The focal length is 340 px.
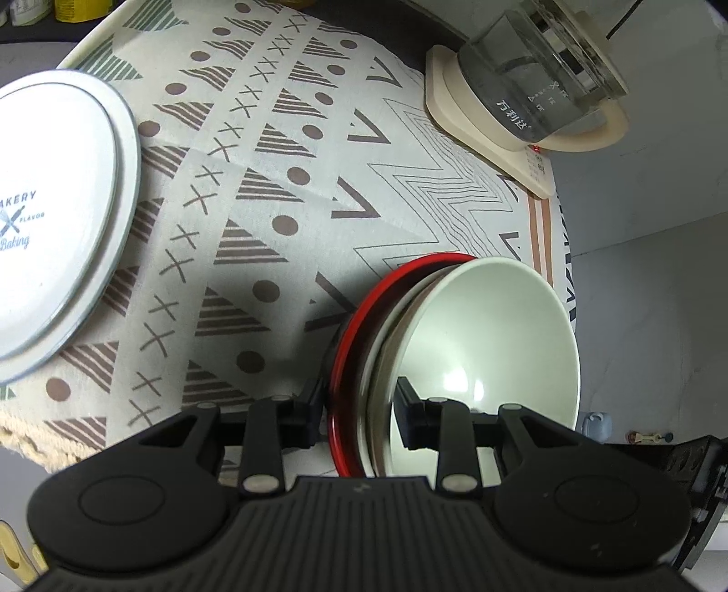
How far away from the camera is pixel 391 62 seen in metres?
0.296

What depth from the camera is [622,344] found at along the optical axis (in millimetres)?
726

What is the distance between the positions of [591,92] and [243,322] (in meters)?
0.365

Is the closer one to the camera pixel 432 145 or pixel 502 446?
pixel 502 446

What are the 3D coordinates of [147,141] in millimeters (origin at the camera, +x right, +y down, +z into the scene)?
(-147, -111, 180)

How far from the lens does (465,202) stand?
1.026ft

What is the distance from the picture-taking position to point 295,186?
23.0 cm

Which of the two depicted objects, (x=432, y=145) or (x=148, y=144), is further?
(x=432, y=145)

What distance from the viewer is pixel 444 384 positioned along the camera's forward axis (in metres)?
0.213

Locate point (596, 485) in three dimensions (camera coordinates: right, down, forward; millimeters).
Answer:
(49, 38, 50)

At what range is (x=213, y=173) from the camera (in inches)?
7.90

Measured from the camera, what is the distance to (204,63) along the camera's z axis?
0.681ft

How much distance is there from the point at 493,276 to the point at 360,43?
0.288 metres

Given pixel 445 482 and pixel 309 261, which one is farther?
pixel 309 261

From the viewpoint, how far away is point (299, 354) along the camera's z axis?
0.215m

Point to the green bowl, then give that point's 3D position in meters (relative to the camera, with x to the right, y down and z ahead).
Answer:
(501, 328), at (0.089, 0.016, 0.202)

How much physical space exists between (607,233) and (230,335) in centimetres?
97.7

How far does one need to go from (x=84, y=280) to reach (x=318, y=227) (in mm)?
157
